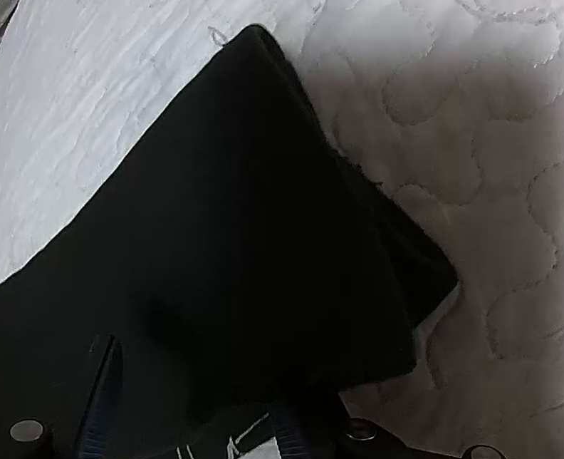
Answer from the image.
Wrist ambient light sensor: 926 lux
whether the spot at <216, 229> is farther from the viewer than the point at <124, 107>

no

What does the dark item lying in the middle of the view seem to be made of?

Black fabric

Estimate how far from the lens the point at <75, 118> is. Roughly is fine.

22 centimeters

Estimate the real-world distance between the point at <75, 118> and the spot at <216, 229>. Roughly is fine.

13 centimeters

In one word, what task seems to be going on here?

Folding

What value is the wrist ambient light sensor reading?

926 lux

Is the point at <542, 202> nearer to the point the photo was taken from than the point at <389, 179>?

yes

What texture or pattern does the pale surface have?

It is quilted with curving, wavy stitched lines.

